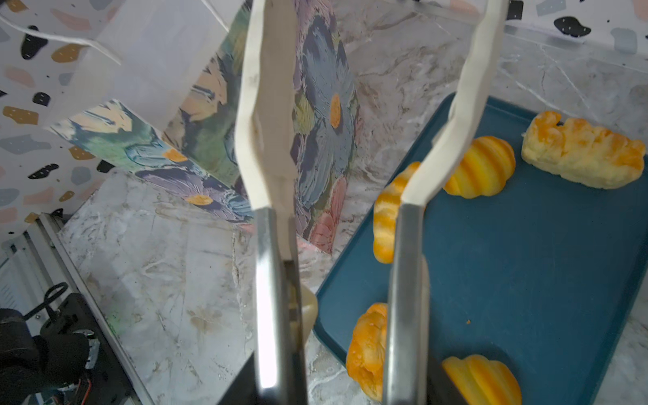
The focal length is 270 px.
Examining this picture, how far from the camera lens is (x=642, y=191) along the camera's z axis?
0.282 metres

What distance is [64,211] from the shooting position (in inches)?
24.04

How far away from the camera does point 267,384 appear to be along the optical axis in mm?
65

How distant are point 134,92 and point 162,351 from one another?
1.110ft

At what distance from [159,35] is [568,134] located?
0.418 m

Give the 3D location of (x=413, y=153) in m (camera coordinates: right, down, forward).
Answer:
(0.128, -0.066, 0.378)

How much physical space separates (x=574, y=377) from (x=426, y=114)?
330 millimetres

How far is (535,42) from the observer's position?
0.387 m

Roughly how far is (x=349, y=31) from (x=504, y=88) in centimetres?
29.3

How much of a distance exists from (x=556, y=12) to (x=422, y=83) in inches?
8.32

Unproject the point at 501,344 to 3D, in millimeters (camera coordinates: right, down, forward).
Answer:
(187, 138, 279)

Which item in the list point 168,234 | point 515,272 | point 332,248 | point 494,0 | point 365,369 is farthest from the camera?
point 168,234

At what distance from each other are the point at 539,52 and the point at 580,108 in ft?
0.346

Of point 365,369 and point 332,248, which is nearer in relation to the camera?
point 365,369

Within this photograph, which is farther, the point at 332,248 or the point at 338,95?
the point at 332,248

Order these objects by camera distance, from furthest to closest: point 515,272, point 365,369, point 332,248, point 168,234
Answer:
point 168,234
point 332,248
point 515,272
point 365,369

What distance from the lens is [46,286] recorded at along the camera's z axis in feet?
1.671

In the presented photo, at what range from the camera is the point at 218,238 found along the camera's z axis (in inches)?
17.28

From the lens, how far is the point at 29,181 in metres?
0.546

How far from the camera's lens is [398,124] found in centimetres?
40.9

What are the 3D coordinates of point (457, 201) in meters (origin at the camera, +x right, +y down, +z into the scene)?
(0.173, -0.002, 0.339)

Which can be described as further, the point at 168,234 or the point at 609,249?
the point at 168,234

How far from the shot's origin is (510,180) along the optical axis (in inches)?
12.90
